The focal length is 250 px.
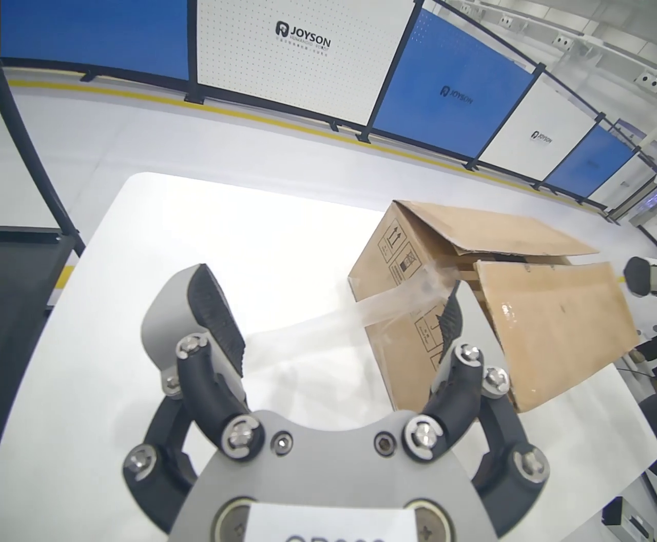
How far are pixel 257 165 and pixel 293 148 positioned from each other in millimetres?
418

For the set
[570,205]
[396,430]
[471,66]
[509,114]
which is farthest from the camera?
[570,205]

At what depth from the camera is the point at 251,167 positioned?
5.218 feet

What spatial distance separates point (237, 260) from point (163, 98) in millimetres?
2223

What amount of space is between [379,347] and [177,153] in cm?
171.9

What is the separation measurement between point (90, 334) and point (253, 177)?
1459 millimetres

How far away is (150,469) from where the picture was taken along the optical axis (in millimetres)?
63

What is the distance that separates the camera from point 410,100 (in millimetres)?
2192

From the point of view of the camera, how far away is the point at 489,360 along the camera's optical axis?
0.084 m

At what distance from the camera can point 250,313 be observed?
1.067 ft

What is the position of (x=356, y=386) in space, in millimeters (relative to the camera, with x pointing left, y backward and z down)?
(-28, -307, 145)

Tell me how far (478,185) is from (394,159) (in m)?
1.058

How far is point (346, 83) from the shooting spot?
6.560 ft

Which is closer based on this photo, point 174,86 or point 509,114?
point 174,86

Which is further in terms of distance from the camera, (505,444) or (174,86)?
(174,86)

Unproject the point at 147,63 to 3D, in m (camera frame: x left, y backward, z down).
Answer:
(1.372, -1.655, -1.518)

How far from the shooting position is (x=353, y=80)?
78.23 inches

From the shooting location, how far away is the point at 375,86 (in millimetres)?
2054

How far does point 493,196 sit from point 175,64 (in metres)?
3.141

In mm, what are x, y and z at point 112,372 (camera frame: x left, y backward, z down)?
(226, -237, 104)

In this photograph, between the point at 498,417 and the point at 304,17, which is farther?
the point at 304,17

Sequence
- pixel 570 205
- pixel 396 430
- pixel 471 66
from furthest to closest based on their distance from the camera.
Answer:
pixel 570 205, pixel 471 66, pixel 396 430

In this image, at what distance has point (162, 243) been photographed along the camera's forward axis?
34.5 centimetres
